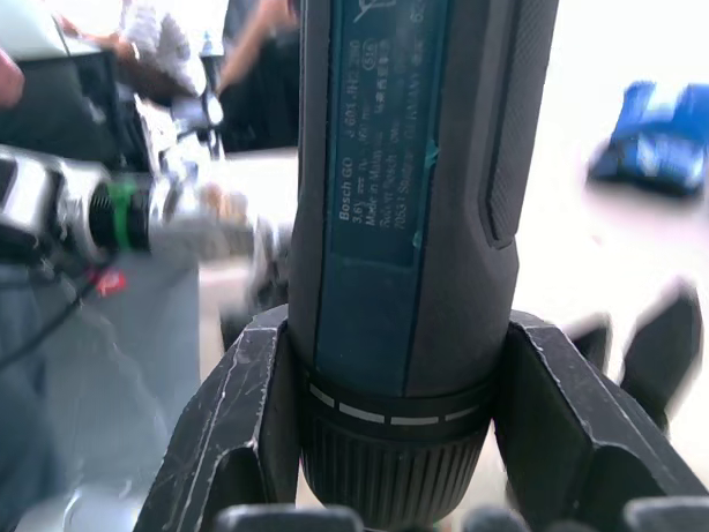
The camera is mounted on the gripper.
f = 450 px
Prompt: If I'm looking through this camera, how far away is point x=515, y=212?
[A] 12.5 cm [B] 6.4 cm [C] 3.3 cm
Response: B

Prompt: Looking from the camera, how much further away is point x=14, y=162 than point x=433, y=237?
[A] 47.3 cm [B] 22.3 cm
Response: B

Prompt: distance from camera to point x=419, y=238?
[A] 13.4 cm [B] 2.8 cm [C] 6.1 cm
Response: C

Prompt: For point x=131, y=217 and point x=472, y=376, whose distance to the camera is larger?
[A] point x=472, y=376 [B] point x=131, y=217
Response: B

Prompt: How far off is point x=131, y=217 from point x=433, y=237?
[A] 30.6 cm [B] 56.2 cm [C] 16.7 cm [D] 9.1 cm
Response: A

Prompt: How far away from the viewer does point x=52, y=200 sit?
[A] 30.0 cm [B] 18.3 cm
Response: A

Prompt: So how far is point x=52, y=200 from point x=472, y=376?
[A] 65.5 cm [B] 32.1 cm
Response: B

